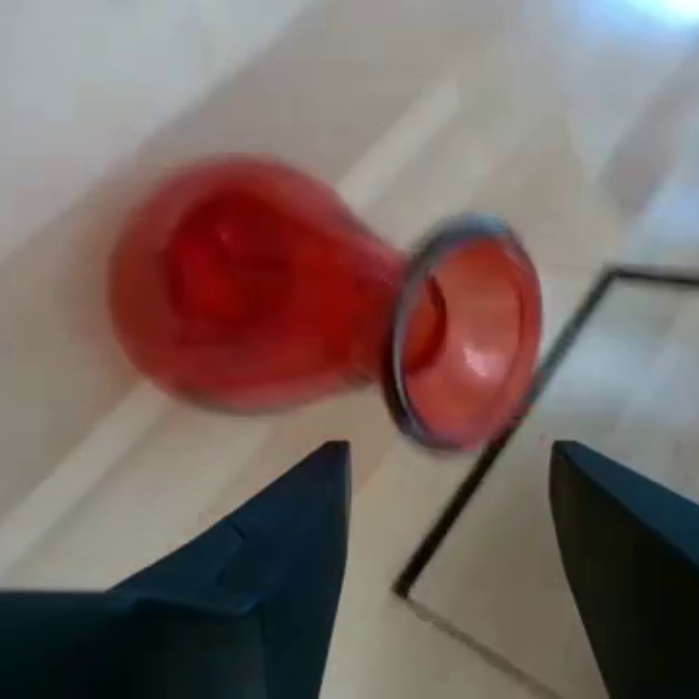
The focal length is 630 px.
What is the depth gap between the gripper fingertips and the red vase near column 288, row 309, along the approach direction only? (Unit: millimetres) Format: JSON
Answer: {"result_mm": 36}
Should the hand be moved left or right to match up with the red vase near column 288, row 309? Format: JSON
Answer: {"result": "left"}
